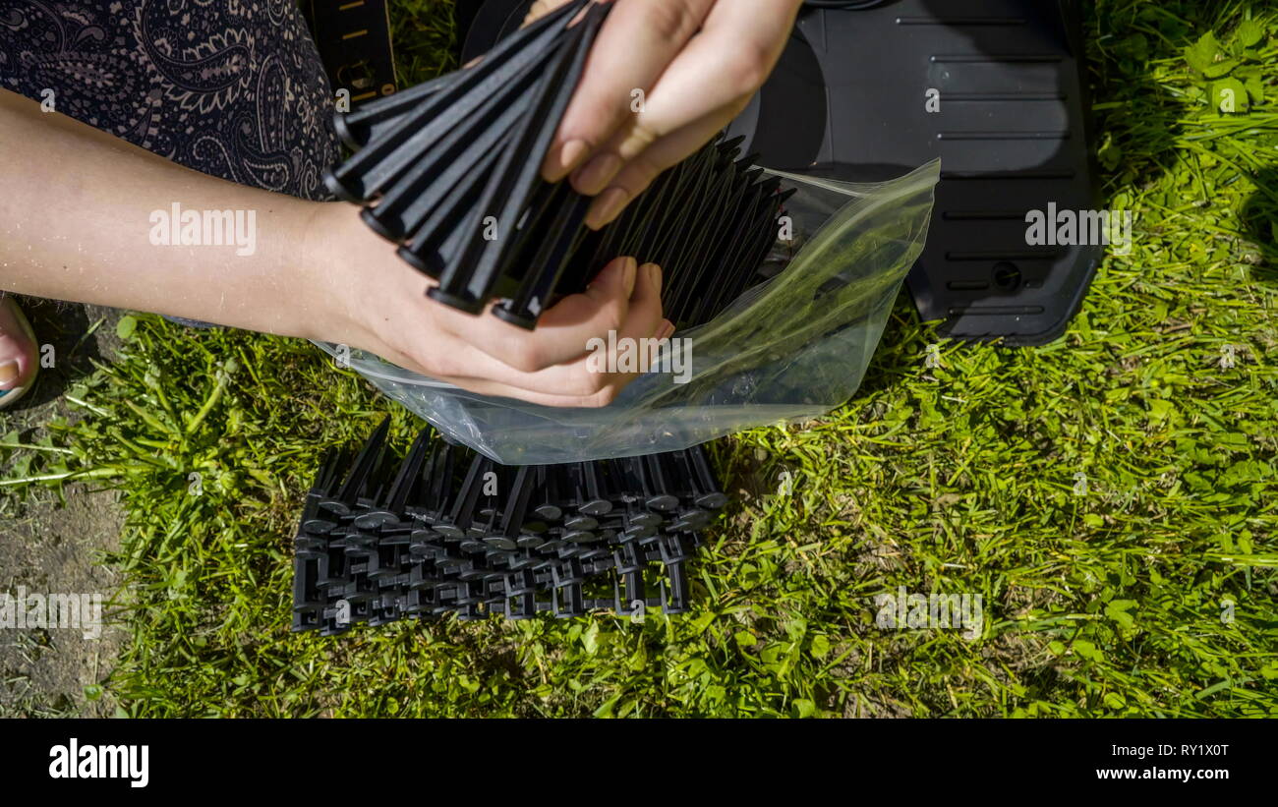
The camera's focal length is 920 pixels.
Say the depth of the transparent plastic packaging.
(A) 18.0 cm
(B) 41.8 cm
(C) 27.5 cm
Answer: B
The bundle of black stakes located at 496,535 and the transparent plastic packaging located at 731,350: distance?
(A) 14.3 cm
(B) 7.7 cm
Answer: A
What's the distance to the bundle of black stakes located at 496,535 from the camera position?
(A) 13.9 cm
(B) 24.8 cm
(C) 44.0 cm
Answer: C
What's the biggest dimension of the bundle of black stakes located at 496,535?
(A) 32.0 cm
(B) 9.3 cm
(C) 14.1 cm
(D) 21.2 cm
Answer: D
